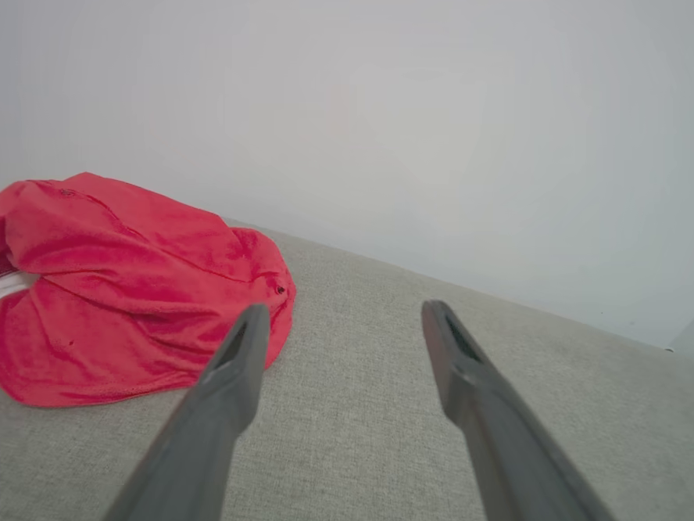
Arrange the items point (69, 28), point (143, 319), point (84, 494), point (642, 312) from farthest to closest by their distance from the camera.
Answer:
point (642, 312) > point (69, 28) > point (143, 319) > point (84, 494)

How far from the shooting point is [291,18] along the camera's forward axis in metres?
0.486

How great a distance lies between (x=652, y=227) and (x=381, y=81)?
496 mm

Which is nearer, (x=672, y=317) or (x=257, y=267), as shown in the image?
(x=257, y=267)

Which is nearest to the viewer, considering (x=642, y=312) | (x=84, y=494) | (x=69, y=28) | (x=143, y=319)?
(x=84, y=494)

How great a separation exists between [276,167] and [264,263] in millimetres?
269

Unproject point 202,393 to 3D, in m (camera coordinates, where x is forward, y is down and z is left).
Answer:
(0.075, 0.026, 0.028)

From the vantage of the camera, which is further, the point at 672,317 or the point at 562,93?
the point at 672,317

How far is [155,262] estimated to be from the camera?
0.885ft

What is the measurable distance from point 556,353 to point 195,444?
0.401 metres

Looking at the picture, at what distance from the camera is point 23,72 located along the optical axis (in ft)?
1.756

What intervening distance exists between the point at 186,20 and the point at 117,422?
495 mm

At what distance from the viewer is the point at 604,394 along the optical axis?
13.65 inches

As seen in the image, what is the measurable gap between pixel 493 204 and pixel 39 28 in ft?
2.281

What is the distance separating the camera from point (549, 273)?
65.2cm

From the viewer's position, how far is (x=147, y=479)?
0.191ft

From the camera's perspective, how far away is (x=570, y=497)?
5.4 centimetres

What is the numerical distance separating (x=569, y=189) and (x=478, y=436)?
621mm

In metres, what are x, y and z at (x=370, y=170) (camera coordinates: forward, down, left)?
(0.574, -0.134, -0.035)

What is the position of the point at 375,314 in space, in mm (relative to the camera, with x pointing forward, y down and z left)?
(364, 52, -26)

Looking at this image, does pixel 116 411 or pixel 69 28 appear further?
pixel 69 28

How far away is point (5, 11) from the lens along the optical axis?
1.631 ft

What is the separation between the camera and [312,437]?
24.0cm
